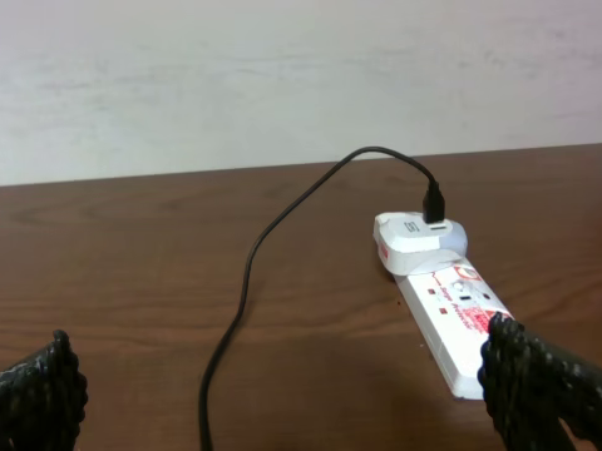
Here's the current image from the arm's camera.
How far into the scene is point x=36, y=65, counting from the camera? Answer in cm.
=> 50.7 centimetres.
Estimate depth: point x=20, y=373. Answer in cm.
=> 7.5 centimetres.
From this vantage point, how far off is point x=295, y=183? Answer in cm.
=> 56.4 centimetres.
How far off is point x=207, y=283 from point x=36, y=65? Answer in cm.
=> 39.3 centimetres.
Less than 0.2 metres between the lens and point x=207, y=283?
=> Nope.
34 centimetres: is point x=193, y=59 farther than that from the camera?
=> Yep.
